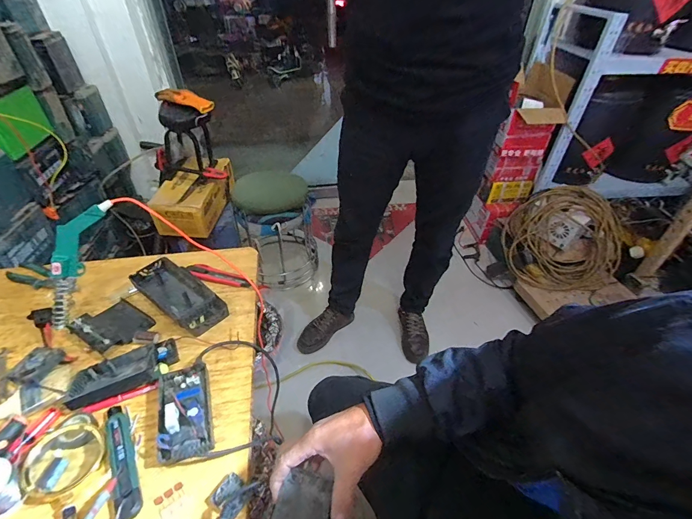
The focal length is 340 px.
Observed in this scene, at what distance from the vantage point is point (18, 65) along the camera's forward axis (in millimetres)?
985

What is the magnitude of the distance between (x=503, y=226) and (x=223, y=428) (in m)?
1.450

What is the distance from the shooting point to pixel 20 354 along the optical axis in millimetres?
602

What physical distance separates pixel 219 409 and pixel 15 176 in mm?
984

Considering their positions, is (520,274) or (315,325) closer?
(315,325)

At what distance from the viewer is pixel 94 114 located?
4.423 feet

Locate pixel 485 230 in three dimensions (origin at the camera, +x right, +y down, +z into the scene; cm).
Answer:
(68.5, -14.1, 168.3)

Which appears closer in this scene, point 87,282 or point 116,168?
point 87,282

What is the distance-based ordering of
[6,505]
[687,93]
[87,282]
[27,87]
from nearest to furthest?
[6,505] → [87,282] → [27,87] → [687,93]

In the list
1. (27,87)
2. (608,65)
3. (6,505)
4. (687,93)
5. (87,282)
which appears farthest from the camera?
(687,93)

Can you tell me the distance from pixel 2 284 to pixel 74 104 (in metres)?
0.873

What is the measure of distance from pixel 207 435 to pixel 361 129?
0.668 m

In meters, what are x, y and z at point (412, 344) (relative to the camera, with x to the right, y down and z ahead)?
(0.237, 0.302, 1.221)

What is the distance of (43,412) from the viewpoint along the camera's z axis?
0.522 m

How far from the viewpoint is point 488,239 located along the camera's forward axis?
5.527 feet

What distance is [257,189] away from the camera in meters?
1.171

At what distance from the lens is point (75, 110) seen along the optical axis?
1.258m

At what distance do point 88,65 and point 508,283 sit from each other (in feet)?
6.219

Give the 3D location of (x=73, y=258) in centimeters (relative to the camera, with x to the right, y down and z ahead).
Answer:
(-45.7, -0.2, 57.4)

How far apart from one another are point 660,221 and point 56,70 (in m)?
2.295

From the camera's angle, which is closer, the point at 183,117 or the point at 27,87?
the point at 27,87

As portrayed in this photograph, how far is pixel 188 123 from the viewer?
1.323m

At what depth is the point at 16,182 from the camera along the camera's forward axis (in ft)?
3.213
